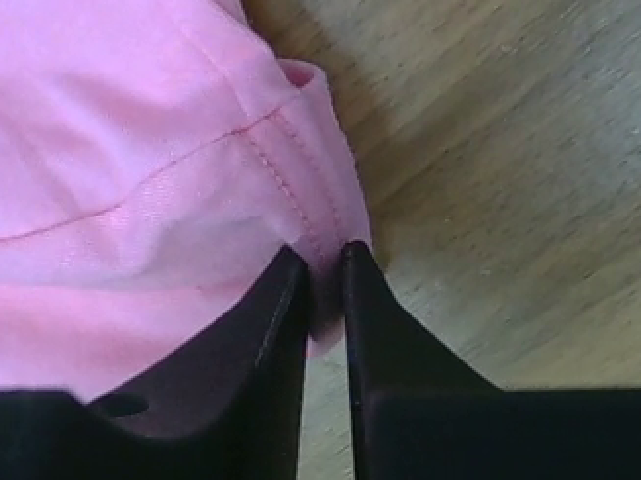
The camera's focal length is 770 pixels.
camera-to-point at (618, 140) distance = 5.7 inches
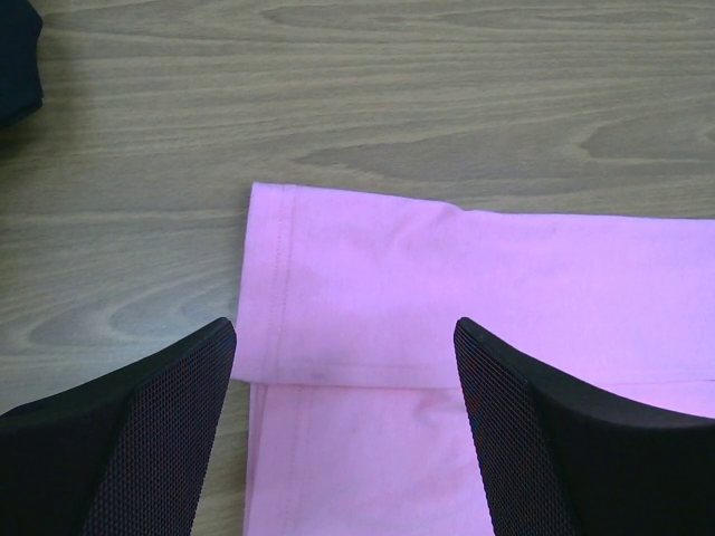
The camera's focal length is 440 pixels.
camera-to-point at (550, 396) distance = 3.2 inches
